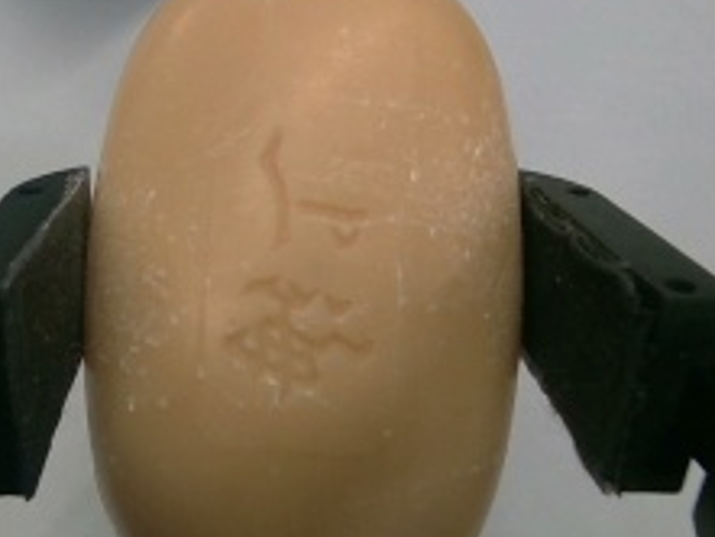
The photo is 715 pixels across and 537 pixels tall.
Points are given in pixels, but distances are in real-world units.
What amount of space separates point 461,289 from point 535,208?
0.066ft

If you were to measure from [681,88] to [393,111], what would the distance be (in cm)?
16.1

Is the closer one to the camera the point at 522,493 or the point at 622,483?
the point at 622,483

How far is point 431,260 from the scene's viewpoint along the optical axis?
0.262ft

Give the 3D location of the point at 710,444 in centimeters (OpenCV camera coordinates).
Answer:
(3.5, 1.8, 7.8)

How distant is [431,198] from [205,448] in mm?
37

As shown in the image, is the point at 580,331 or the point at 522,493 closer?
the point at 580,331

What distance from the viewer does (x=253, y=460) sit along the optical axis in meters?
0.075

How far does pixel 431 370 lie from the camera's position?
80 mm

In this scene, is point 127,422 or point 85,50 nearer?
point 127,422

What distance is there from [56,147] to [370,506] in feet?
0.480

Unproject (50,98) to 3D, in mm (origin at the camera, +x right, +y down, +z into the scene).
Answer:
(-87, -48, 186)

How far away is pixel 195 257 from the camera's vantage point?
3.00 inches

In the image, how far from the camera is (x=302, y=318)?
75mm

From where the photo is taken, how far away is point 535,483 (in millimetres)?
182

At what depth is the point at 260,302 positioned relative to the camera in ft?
0.246

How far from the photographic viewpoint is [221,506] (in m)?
0.076

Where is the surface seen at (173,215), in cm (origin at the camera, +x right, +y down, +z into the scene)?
(-2.1, -0.6, 7.8)

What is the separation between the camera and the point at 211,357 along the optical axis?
0.075 meters
